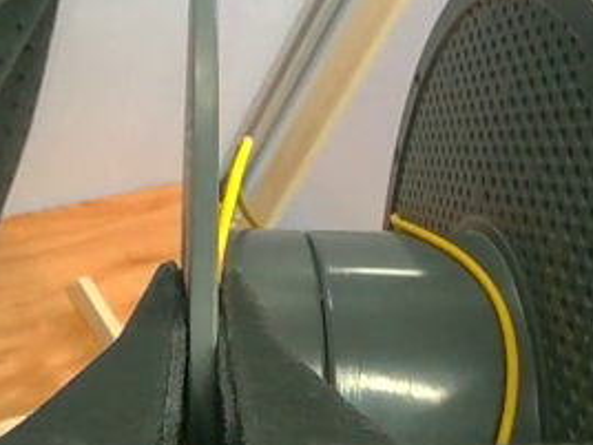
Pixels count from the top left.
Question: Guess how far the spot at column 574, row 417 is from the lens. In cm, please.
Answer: 15.3 cm

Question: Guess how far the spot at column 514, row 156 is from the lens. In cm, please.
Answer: 17.9 cm

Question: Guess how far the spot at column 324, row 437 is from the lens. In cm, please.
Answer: 8.6 cm

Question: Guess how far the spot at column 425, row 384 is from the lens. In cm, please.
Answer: 17.1 cm

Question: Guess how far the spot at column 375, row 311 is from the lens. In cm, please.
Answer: 17.5 cm

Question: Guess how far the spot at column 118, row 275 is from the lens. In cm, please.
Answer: 92.4 cm

